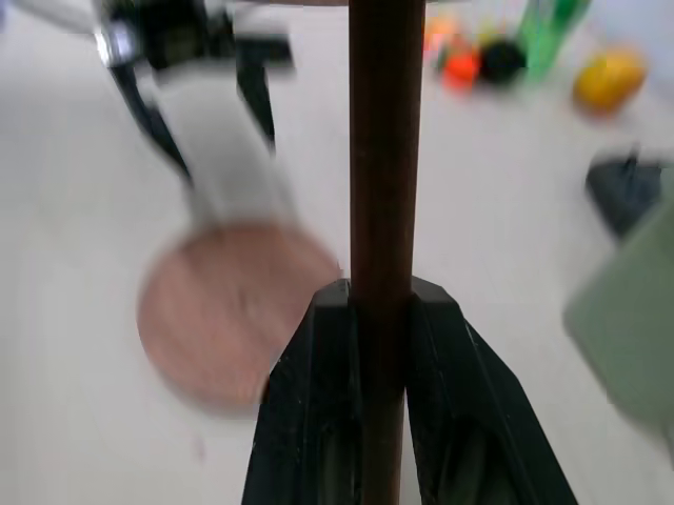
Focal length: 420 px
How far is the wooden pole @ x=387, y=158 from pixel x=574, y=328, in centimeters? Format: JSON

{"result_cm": 29.6}

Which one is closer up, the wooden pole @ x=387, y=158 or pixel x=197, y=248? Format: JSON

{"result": "wooden pole @ x=387, y=158"}

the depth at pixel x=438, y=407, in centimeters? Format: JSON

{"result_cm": 6.2}

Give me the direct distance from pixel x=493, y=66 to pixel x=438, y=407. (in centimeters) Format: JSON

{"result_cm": 48.6}

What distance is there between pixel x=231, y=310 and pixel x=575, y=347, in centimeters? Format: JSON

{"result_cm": 25.6}

